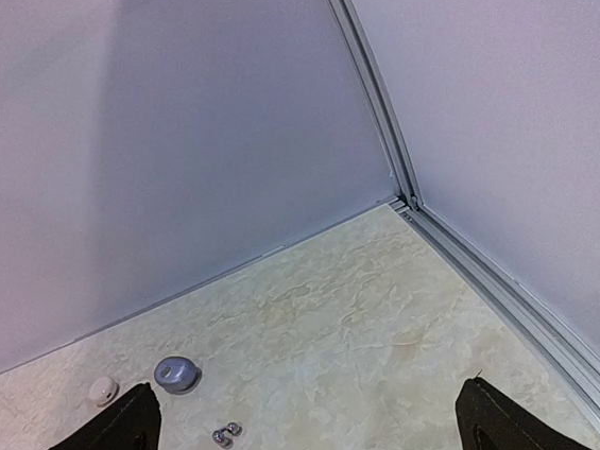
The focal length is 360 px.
depth check: pixel <260, 57> vs pixel <431, 38>, which is farther
Answer:
pixel <260, 57>
From this vantage point, how far off is pixel <421, 287>? (Unit: metres)
Answer:
0.403
From where the camera is, is pixel <511, 308> the more distant one compared to pixel <362, 169>? Yes or no?
Answer:
no
Work out whether pixel <175, 246> or pixel <592, 134> is the more distant one.
Answer:
pixel <175, 246>
Pixel <175, 246> and pixel <421, 287>: distance? (Unit: metres)
Answer:
0.433
